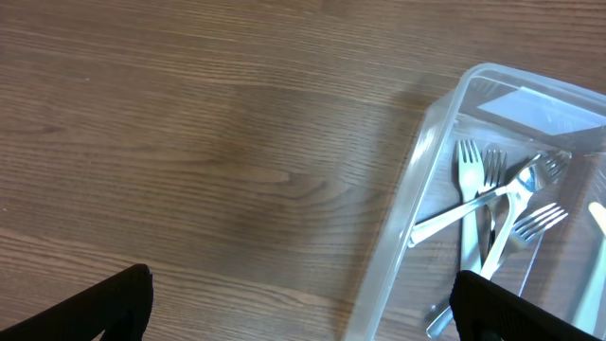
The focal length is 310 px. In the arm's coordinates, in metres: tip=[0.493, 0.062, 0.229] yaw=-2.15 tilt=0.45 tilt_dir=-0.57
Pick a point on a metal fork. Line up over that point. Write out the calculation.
Metal fork: pixel (547, 216)
Going straight down, the gripper lands at: (304, 202)
Gap right in the image ~ 0.259 m
Gap up in the image ~ -0.013 m
Image right, in the arm's axes = (cos(yaw), sin(yaw)) = (cos(-2.15), sin(-2.15)) = (-0.547, -0.837)
Image up, in the arm's axes = (-sin(yaw), cos(yaw)) = (0.837, -0.547)
Move = gap right * image right + gap up * image up = 0.259 * (-0.547, -0.837) + (-0.013) * (0.837, -0.547) = (-0.153, -0.210) m
New position = tip + move = (0.493, 0.062) + (-0.153, -0.210) = (0.340, -0.148) m
Distance to move = sqrt((-0.153)**2 + (-0.210)**2) = 0.260 m
Lined up before moving (within 0.02 m)? 0.260 >= 0.02, so no
